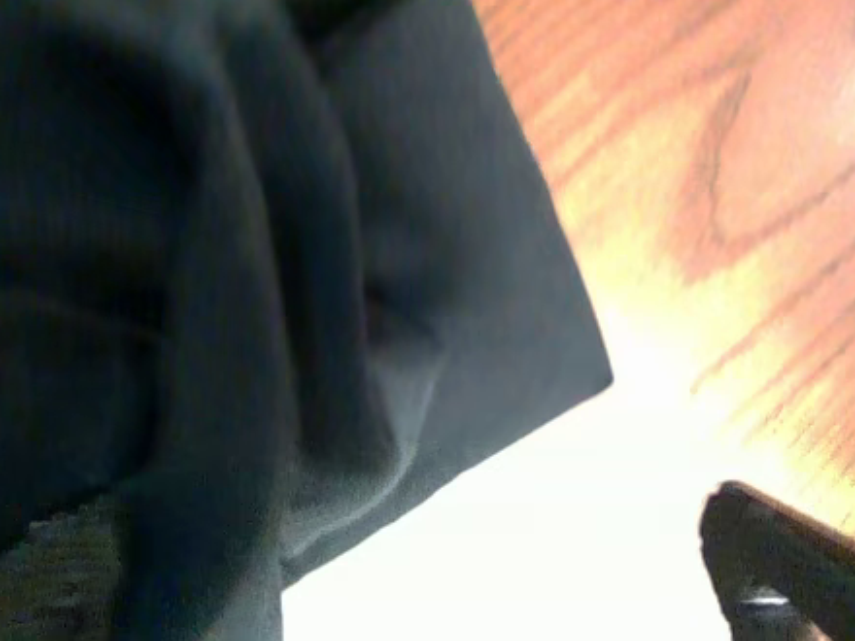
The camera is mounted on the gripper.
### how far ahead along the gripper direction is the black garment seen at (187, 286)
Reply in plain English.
About 5.6 centimeters along the axis.

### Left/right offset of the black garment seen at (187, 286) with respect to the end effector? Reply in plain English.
Probably 5.0 centimeters left.

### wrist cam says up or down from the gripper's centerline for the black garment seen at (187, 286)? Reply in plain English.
Up, toward the black garment seen at (187, 286).

